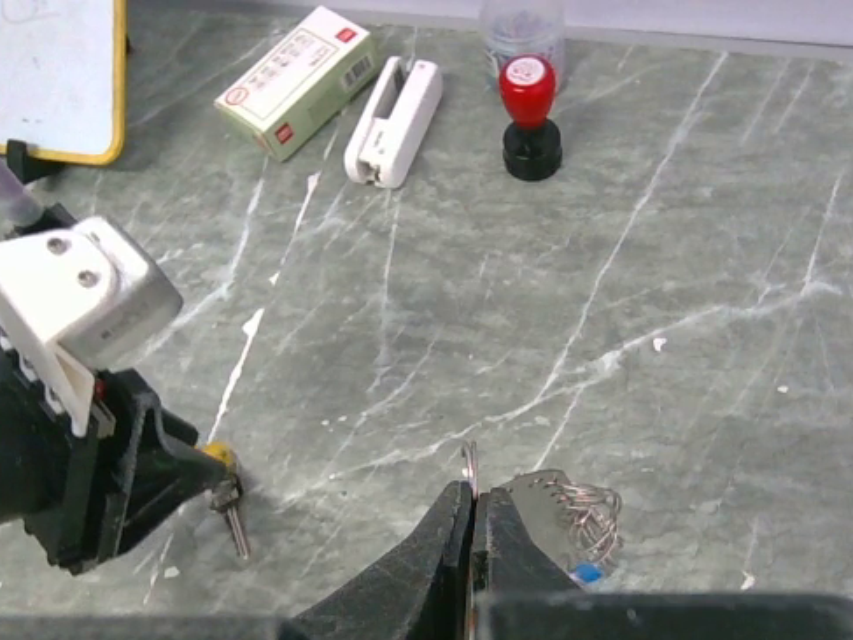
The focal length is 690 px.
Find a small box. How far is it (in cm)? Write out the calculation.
Location: (326, 60)
Edge pixels: (273, 49), (333, 113)
Span in pixels = √((333 − 273)² + (113 − 49)²) = 88 px
Real span ≈ 6.0 cm
Distance from the camera = focal length × real span ÷ span in pixels = 690 × 6.0 ÷ 88 = 47.0 cm
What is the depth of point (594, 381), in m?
0.41
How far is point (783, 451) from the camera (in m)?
0.39
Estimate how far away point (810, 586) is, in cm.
35.8
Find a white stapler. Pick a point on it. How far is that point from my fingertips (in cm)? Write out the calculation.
Where the fingertips would meet: pixel (490, 494), depth ≈ 14.9 cm
White stapler: pixel (405, 97), depth ≈ 48.0 cm
Forward = object depth − fingertip depth = 48.0 − 14.9 = 33.1 cm
Right of the fingertips ≈ -6.7 cm
Down from the fingertips ≈ -24.0 cm
Total distance = √(forward² + right² + down²) = √(33.1² + (-6.7)² + (-24.0)²) = 41.4 cm
